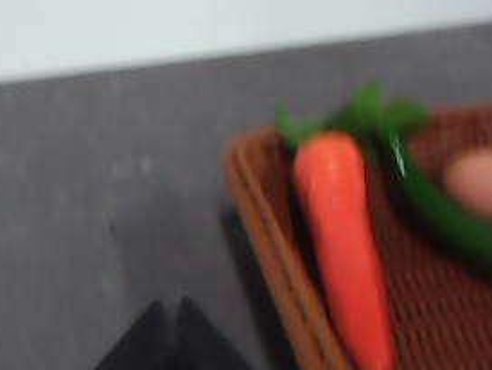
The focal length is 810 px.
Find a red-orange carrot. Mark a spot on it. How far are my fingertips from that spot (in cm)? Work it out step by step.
Where the fingertips would meet: pixel (179, 322), depth ≈ 12.3 cm
Red-orange carrot: pixel (329, 171), depth ≈ 42.0 cm
Ahead = object depth - fingertip depth = 42.0 - 12.3 = 29.7 cm
Right of the fingertips ≈ 8.0 cm
Down from the fingertips ≈ -0.7 cm
Straight-line distance = sqrt(ahead^2 + right^2 + down^2) = sqrt(29.7^2 + 8.0^2 + (-0.7)^2) = 30.8 cm
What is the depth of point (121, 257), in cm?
48.1
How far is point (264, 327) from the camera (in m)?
0.41
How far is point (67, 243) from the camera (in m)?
0.50
